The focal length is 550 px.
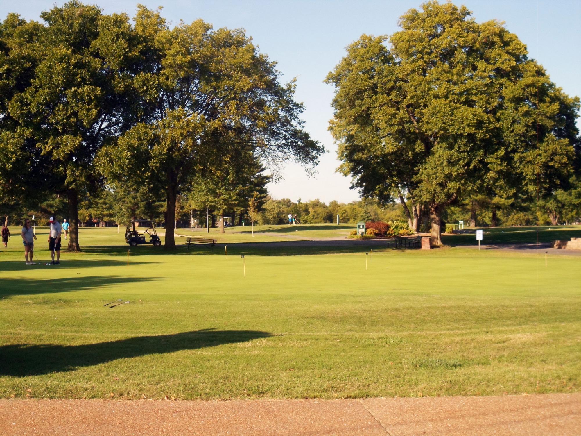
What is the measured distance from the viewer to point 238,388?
668cm

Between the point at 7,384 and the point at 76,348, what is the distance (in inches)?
80.3

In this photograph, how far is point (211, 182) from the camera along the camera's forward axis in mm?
66812

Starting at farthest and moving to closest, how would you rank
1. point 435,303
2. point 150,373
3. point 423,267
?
point 423,267 → point 435,303 → point 150,373

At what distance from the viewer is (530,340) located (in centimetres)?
929

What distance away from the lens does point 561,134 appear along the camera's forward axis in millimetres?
43375

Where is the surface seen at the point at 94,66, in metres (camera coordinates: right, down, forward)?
(-12.00, -9.31, 33.97)

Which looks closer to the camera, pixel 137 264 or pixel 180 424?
pixel 180 424

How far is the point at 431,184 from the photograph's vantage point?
3916cm

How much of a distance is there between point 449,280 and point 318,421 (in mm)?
15618

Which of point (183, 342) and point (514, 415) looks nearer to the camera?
point (514, 415)

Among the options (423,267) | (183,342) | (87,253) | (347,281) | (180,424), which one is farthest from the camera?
(87,253)

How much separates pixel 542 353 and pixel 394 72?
1368 inches

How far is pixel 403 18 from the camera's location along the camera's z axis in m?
42.6

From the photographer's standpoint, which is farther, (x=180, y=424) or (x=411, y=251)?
(x=411, y=251)

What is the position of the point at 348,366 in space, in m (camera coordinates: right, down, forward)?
(0.80, 2.05, 7.66)

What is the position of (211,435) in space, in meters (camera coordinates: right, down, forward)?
(-0.75, 2.08, 5.30)

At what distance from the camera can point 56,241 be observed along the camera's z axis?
27.6 metres

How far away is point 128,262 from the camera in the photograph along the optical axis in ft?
93.1

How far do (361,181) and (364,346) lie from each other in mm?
36961

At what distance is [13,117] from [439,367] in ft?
106

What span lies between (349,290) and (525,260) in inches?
727

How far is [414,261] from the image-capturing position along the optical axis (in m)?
31.2
